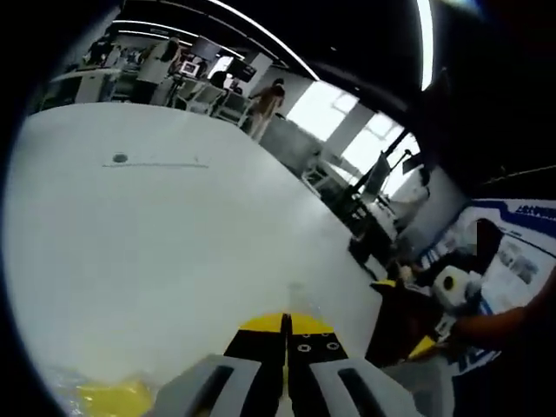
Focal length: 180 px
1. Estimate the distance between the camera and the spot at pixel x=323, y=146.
I'd say 4265 millimetres.
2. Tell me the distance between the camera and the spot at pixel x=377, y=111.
3458 millimetres, roughly.
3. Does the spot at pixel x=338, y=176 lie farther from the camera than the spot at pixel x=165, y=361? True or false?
true
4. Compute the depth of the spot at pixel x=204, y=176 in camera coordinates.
382 millimetres, roughly.
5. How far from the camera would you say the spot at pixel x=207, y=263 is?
It's roughly 238 millimetres from the lens.
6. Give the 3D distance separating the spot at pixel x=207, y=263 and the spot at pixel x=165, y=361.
149 millimetres
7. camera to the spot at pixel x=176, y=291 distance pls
181 millimetres.
